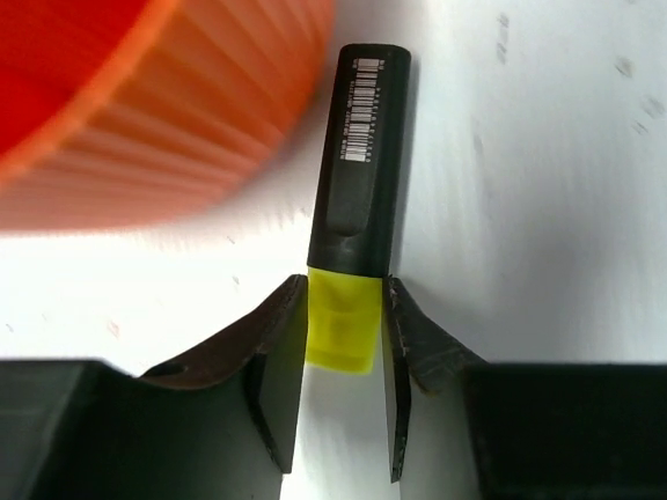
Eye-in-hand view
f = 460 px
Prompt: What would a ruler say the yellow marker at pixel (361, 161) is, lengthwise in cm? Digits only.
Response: 10

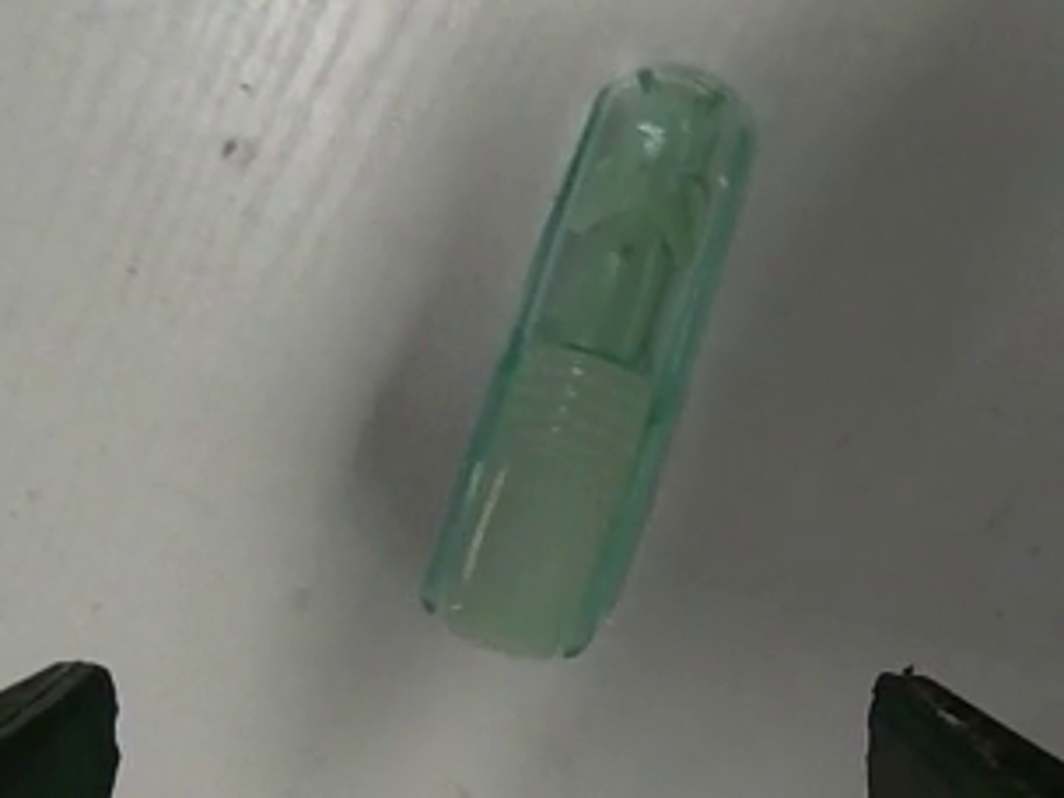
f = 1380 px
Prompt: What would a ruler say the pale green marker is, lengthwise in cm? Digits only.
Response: 9

